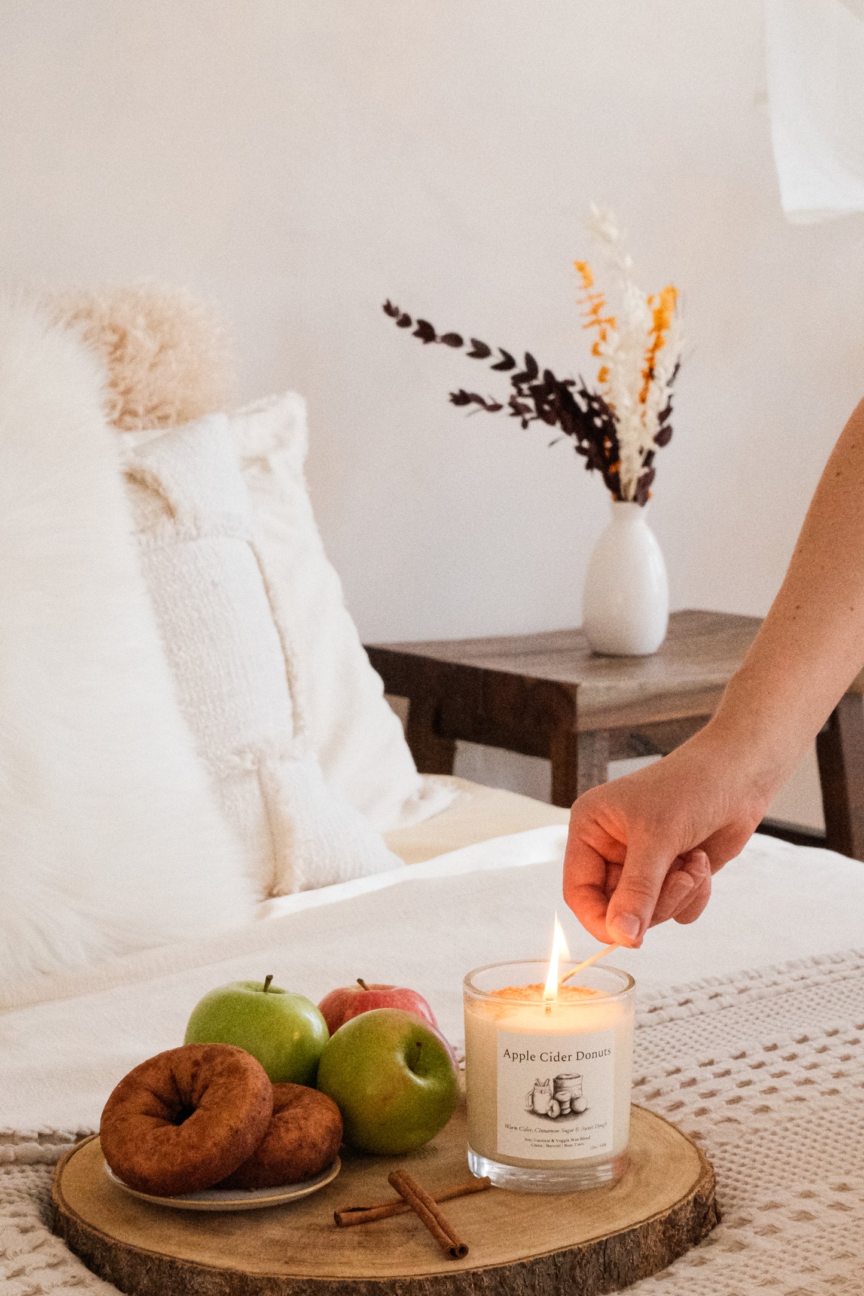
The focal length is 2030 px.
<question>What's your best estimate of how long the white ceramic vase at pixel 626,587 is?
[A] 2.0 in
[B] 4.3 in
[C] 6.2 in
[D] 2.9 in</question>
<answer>[C] 6.2 in</answer>
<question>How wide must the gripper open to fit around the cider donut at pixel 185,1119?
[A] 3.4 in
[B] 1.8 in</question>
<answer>[A] 3.4 in</answer>
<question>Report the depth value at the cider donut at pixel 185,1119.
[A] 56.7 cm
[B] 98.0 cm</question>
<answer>[B] 98.0 cm</answer>
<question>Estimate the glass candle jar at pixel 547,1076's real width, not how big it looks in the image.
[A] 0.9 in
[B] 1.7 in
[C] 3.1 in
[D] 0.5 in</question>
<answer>[C] 3.1 in</answer>
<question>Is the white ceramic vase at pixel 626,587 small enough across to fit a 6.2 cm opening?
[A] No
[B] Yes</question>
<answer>[A] No</answer>
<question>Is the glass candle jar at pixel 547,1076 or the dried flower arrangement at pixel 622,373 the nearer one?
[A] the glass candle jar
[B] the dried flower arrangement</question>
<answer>[A] the glass candle jar</answer>
